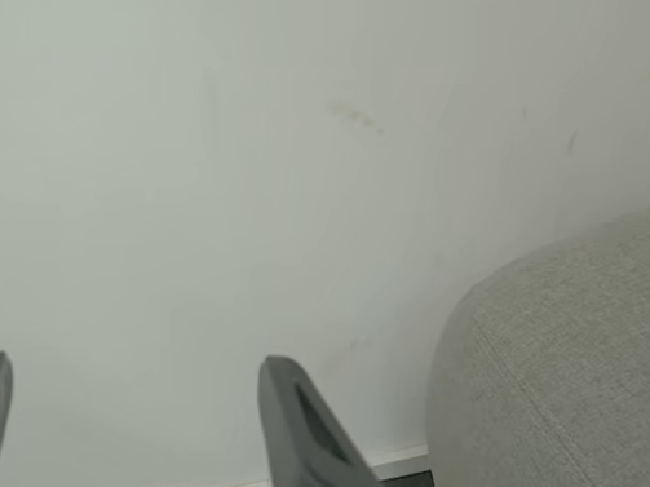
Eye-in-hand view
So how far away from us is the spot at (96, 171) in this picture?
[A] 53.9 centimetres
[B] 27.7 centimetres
[A] 53.9 centimetres
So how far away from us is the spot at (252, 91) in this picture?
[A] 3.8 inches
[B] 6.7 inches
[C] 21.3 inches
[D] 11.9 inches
[C] 21.3 inches
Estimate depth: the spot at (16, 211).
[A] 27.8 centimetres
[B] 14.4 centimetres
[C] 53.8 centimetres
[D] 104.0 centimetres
[C] 53.8 centimetres
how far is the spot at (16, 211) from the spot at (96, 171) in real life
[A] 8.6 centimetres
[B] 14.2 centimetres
[A] 8.6 centimetres
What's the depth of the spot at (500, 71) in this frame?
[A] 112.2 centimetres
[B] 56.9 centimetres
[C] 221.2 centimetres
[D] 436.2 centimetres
[B] 56.9 centimetres
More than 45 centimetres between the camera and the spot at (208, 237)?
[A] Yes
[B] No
[A] Yes
